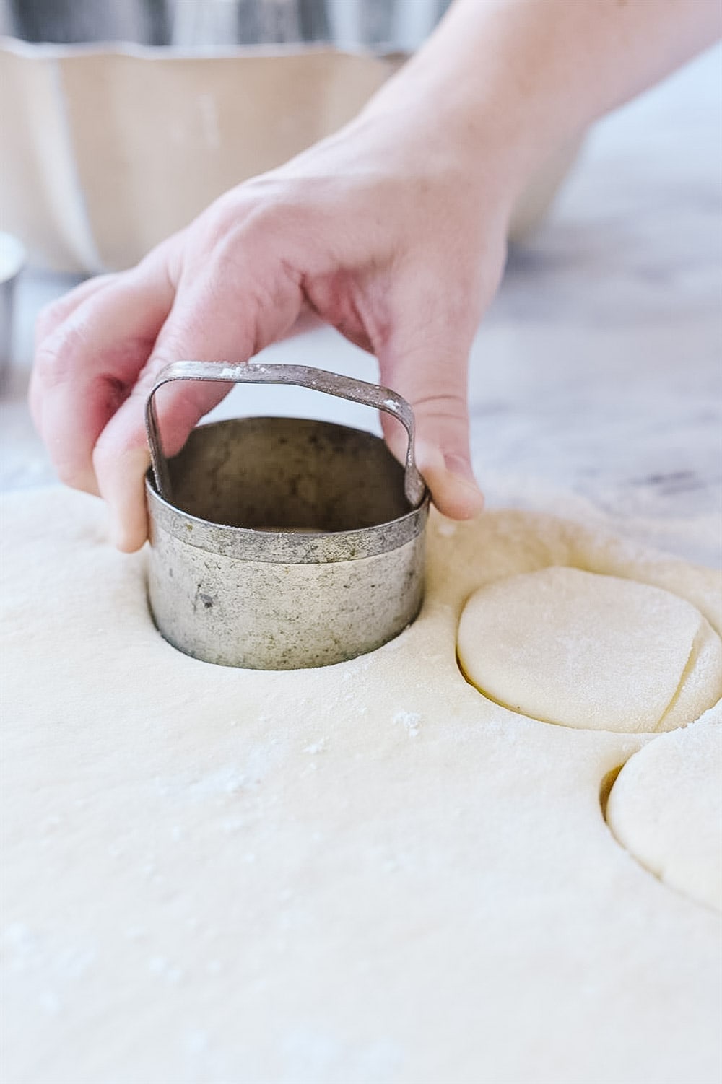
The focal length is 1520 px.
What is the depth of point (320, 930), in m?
0.305
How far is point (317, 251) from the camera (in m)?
0.410
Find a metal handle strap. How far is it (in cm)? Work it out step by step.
Location: (293, 378)
Edges: (149, 393), (412, 418)
Span in pixels = √((412 - 149)² + (418 - 393)²) = 264 px
Real span ≈ 5.9 cm
Distance = focal length × real span / span in pixels = 1520 × 5.9 / 264 = 34.0 cm
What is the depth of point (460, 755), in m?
0.344
